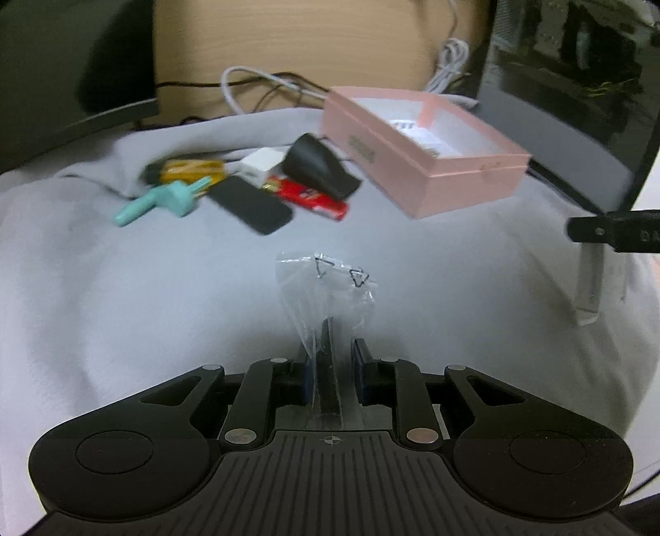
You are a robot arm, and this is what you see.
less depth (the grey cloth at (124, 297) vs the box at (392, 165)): the grey cloth
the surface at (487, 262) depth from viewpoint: 26.0 cm
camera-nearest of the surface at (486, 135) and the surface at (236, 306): the surface at (236, 306)
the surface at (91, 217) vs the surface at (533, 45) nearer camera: the surface at (91, 217)
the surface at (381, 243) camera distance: 25.6 cm
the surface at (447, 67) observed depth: 44.5 cm
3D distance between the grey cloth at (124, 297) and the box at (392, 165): 25.9 cm
